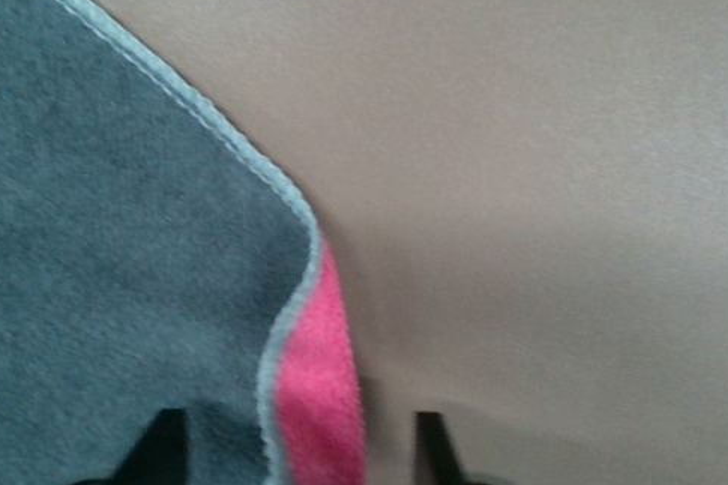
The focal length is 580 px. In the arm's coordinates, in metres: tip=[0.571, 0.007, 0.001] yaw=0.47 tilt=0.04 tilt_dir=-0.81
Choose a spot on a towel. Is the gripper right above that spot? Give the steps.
Towel: pixel (87, 260)
Spot straight below the gripper: (304, 437)
Error right in the picture ≈ -0.055 m
Error up in the picture ≈ 0.053 m
Picture right, in the arm's axes = (cos(yaw), sin(yaw)) = (cos(0.47), sin(0.47)) = (0.892, 0.453)
Picture up, in the arm's axes = (-sin(yaw), cos(yaw)) = (-0.453, 0.892)
Move = error right × picture right + error up × picture up = -0.055 × (0.892, 0.453) + 0.053 × (-0.453, 0.892) = (-0.073, 0.022) m
Goal = tip + move = (0.571, 0.007) + (-0.073, 0.022) = (0.498, 0.029) m
Length of the move = √((-0.073)² + 0.022²) = 0.076 m
Lined up (within 0.02 m)? 0.076 ≥ 0.02, so no
